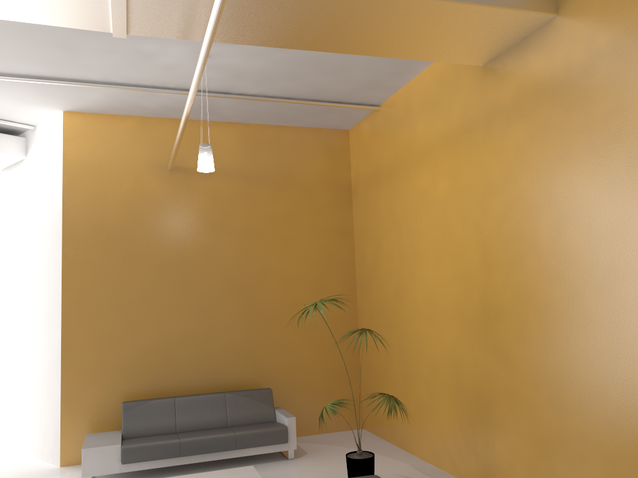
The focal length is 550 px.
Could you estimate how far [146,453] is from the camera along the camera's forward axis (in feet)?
20.0

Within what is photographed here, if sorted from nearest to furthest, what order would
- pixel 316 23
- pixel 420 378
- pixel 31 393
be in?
pixel 316 23 < pixel 420 378 < pixel 31 393

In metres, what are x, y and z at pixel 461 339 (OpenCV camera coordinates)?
(1.47, 1.03, 5.68)

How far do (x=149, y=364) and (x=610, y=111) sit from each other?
5.98 metres

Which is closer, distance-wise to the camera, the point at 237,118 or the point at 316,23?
the point at 316,23

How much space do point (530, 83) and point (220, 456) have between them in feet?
16.8

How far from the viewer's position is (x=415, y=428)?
6.60 m

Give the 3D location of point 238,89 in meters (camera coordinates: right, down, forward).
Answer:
(-0.98, -1.82, 6.76)

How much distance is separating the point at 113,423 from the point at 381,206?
4458mm

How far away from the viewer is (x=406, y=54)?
16.2 feet

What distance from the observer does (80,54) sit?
563 centimetres

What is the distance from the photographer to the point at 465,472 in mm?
5638

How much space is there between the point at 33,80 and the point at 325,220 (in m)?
4.17

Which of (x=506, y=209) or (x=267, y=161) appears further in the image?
(x=267, y=161)

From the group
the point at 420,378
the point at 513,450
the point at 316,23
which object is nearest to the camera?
the point at 316,23

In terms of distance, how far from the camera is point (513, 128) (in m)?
4.91

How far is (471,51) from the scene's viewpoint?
4.99m

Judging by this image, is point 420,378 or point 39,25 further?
point 420,378

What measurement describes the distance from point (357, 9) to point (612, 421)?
3.51 metres

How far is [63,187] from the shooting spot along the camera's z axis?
7.13 meters

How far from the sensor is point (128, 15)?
398 cm

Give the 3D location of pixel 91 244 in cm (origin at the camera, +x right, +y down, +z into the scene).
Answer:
(-294, 7, 716)

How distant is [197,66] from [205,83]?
89.4 inches
